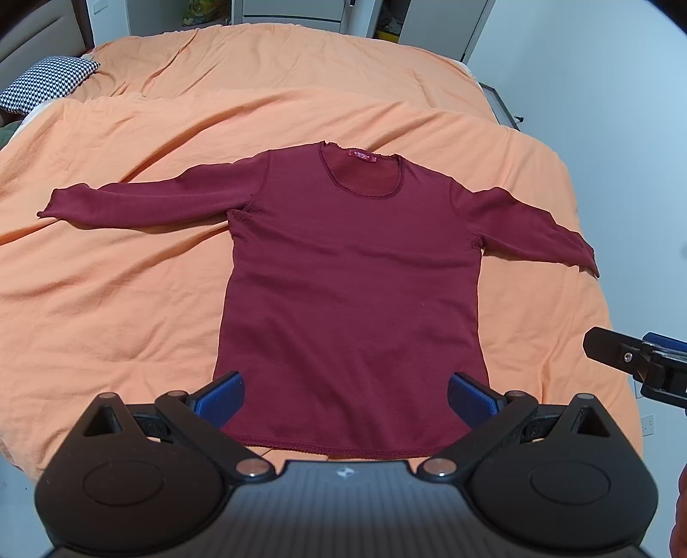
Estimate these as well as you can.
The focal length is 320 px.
Prompt: I want to know how far the dark red long-sleeved shirt near (x=352, y=274) is from the orange bedspread near (x=128, y=300).
A. 337 millimeters
B. 690 millimeters
C. 165 millimeters
D. 1412 millimeters
Response: A.

Prompt: I want to know how far the spot at pixel (x=199, y=281) is from the spot at pixel (x=265, y=38).
A. 817 millimeters
B. 2012 millimeters
C. 1282 millimeters
D. 3156 millimeters
Response: C.

Prompt: I want to know how far the spot at pixel (x=496, y=371) is from the spot at pixel (x=269, y=298).
A. 545 millimeters
B. 157 millimeters
C. 238 millimeters
D. 360 millimeters
Response: D.

Prompt: I want to know how far the spot at pixel (x=549, y=319) is from the spot at pixel (x=393, y=55).
A. 1285 millimeters
B. 592 millimeters
C. 126 millimeters
D. 273 millimeters
Response: A.

Prompt: Quick one: depth of the orange bedspread near (x=128, y=300)?
A. 198 millimeters
B. 392 millimeters
C. 100 millimeters
Response: B.

Prompt: Say the depth of the spot at pixel (x=269, y=298).
A. 151 millimeters
B. 253 millimeters
C. 715 millimeters
D. 426 millimeters
Response: D.

Prompt: How much distance separates the camera from the dark red long-sleeved shirt near (x=352, y=274)?
A. 463 millimeters
B. 92 millimeters
C. 270 millimeters
D. 158 millimeters
Response: A.

Prompt: Depth to the spot at pixel (x=393, y=55), please.
A. 1641 millimeters
B. 1114 millimeters
Response: B.

